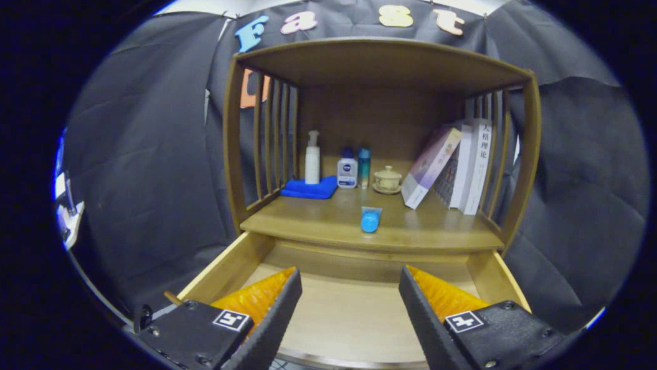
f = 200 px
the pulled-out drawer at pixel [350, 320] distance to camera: 26.9 cm
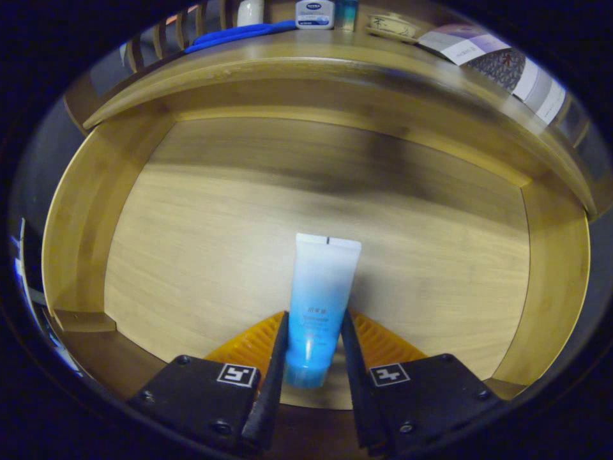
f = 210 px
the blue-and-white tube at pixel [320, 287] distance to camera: 11.4 cm
